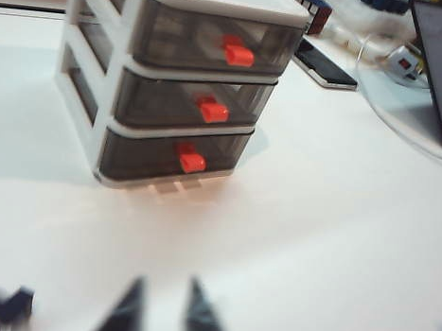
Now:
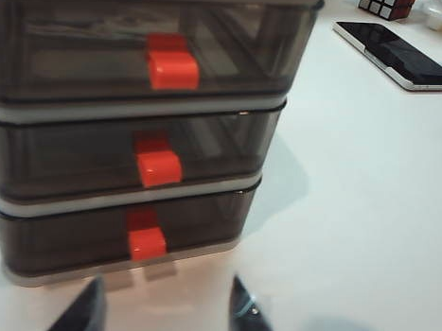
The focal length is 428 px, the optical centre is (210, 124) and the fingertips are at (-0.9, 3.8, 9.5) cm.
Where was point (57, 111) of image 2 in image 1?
[169, 73]
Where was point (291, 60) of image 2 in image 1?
[287, 56]
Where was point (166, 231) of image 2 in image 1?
[203, 156]
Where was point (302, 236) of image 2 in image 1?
[270, 170]
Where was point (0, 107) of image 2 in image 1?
[143, 67]
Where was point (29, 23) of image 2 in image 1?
[158, 20]
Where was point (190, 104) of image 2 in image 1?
[235, 76]
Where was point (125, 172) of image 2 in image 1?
[185, 116]
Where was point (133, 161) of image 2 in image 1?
[194, 108]
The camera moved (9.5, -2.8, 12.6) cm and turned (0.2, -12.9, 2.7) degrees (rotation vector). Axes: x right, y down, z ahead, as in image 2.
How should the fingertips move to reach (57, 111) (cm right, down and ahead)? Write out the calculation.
Match in image 1: (169, 73)
Lens distortion: small
Without the rotation = (169, 73) rotated by (-0.2, 12.9, -2.7) degrees = (263, 74)
Parallax in x = 263 − 57 = 206 px
Pixels from centre = 263 − 210 = 53 px
Depth = (focal length × move right − pixels from centre × move ahead) ÷ parallax = (428 × 9.5 − 53 × 12.6) ÷ 206 = (4066 − 667.8) ÷ 206 = 3398.2 ÷ 206 = 16.5 cm
Right of the camera = (x − centre x) × depth ÷ focal length = (57 − 210) × 16.5 ÷ 428 = -5.9 cm
Down from the camera = (y − centre y) × depth ÷ focal length = (111 − 124) × 16.5 ÷ 428 = -0.5 cm
From the fingertips = (right, down, depth) − fingertips = (-5.9, -0.5, 16.5) − (-0.9, 3.8, 9.5) = (-5.0, -4.3, 7.0) cm
Is that point where the fingertips would close? no
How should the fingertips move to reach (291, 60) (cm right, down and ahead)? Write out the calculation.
Match in image 1: (287, 56)
Lens distortion: small
Without the rotation = (287, 56) rotated by (-0.2, 12.9, -2.7) degrees = (389, 47)
Parallax in x = 389 − 291 = 98 px
Pixels from centre = 389 − 210 = 179 px
Depth = (focal length × move right − pixels from centre × move ahead) ÷ parallax = (428 × 9.5 − 179 × 12.6) ÷ 98 = (4066 − 2255.4) ÷ 98 = 1810.6 ÷ 98 = 18.5 cm
Right of the camera = (x − centre x) × depth ÷ focal length = (291 − 210) × 18.5 ÷ 428 = 3.5 cm
Down from the camera = (y − centre y) × depth ÷ focal length = (60 − 124) × 18.5 ÷ 428 = -2.8 cm
From the fingertips = (right, down, depth) − fingertips = (3.5, -2.8, 18.5) − (-0.9, 3.8, 9.5) = (4.4, -6.6, 9.0) cm
Is that point where the fingertips would close? no
